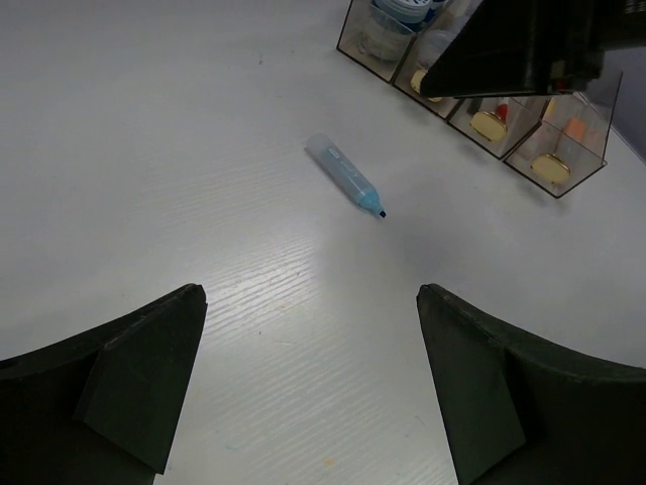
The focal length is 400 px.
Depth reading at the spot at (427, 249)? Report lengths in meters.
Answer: ~0.368m
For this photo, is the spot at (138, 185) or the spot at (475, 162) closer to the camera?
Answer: The spot at (138, 185)
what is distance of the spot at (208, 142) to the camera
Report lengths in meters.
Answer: ~0.353m
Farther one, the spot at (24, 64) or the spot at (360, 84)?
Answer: The spot at (360, 84)
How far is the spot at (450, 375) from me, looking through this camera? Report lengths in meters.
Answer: ~0.112m
